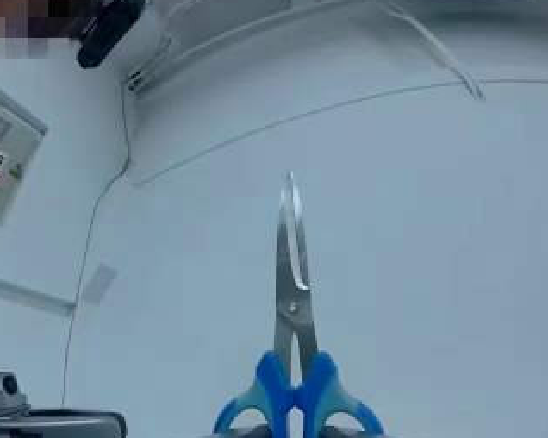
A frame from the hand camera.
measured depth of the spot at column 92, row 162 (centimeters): 129
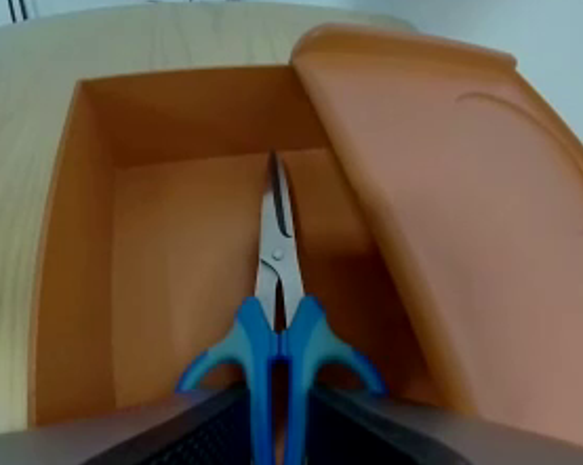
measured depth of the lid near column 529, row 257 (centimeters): 9
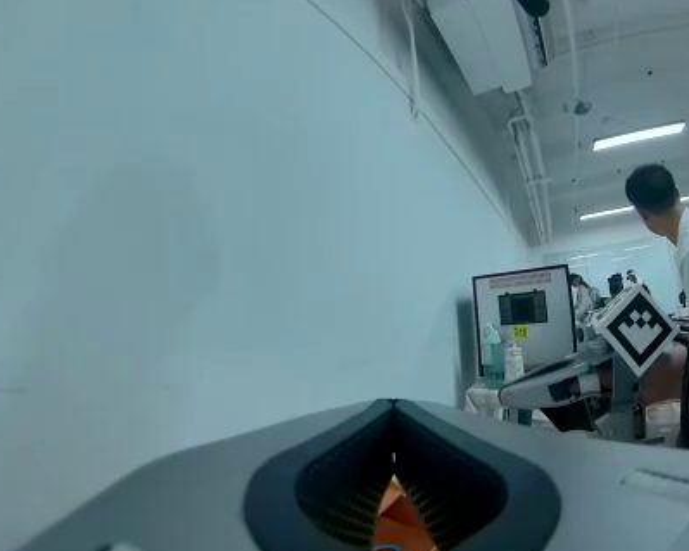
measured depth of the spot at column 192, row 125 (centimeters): 42
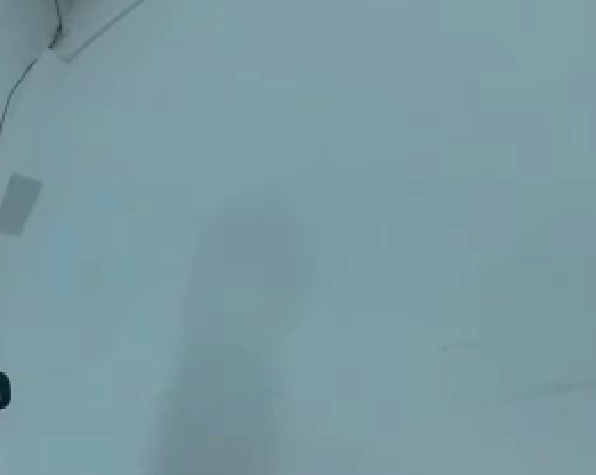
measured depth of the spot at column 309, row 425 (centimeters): 46
